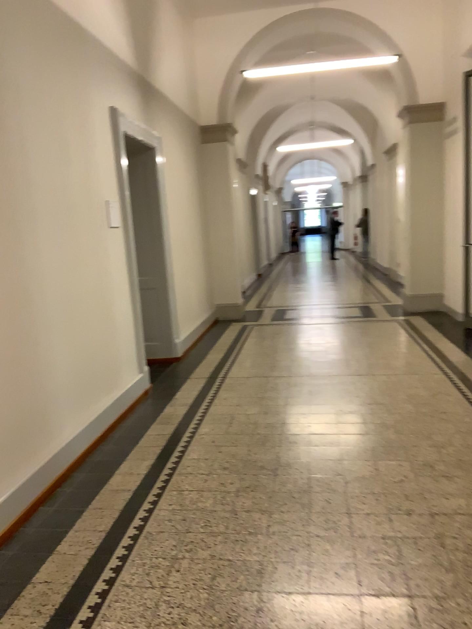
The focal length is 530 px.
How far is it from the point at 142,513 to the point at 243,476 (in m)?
0.64

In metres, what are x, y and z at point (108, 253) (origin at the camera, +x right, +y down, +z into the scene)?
(-1.03, -0.48, 4.22)

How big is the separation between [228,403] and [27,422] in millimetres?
1844

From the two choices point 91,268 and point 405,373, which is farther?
point 405,373

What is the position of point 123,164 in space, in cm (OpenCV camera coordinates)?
(-100, -130, 463)

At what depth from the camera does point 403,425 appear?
12.2 feet

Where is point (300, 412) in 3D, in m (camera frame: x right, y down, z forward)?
(0.49, 0.78, 4.08)

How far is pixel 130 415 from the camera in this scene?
431 centimetres

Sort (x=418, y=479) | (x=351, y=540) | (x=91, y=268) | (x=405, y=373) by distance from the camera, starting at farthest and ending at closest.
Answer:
(x=405, y=373), (x=91, y=268), (x=418, y=479), (x=351, y=540)

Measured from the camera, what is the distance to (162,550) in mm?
2438

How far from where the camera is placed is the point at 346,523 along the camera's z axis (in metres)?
2.57

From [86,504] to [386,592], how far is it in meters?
1.65

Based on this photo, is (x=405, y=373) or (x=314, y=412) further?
(x=405, y=373)

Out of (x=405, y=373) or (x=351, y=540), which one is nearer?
(x=351, y=540)

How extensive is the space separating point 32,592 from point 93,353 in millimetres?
1857

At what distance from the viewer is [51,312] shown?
3250 mm

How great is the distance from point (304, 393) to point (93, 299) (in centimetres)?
193

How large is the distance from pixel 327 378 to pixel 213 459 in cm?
186

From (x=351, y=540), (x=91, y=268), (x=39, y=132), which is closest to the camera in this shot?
(x=351, y=540)

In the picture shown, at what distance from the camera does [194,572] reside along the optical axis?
2273 mm

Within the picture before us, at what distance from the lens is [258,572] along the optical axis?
225 cm

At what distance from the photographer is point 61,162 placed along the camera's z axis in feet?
11.4

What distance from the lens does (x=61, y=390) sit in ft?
10.9
